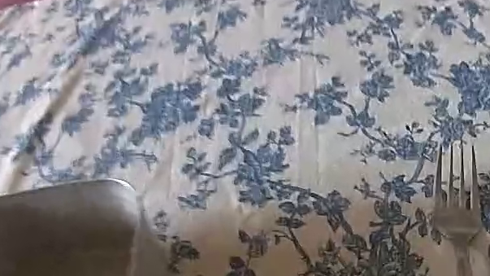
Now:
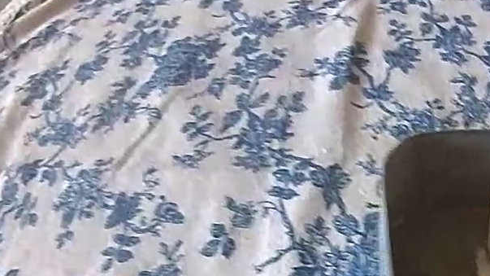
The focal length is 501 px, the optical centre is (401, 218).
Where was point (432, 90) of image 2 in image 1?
[85, 148]
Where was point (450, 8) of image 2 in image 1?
[145, 59]
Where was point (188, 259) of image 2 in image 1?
out of view
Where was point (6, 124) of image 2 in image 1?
out of view
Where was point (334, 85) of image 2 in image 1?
[16, 158]
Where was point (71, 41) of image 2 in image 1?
out of view
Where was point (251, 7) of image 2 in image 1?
out of view
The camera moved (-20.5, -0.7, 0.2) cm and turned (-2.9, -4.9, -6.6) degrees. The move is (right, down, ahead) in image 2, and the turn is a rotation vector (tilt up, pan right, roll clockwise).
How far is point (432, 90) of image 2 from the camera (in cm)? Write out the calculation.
In image 1: (85, 148)
Lens distortion: too large to triangulate
Depth ~ 30.7 cm
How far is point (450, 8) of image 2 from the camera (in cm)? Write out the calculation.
In image 1: (145, 59)
Lens distortion: too large to triangulate
Depth ~ 37.4 cm
